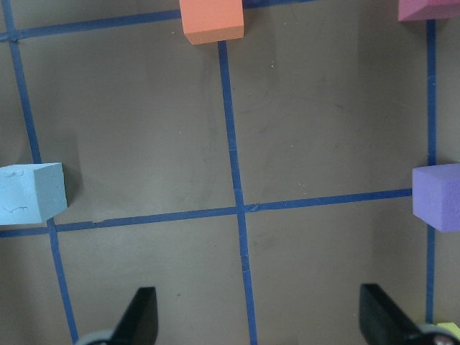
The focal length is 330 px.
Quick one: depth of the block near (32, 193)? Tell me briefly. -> Looks like 361 mm.
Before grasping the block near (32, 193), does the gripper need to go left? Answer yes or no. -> Yes.
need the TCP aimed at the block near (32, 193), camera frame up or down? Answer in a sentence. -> The answer is up.
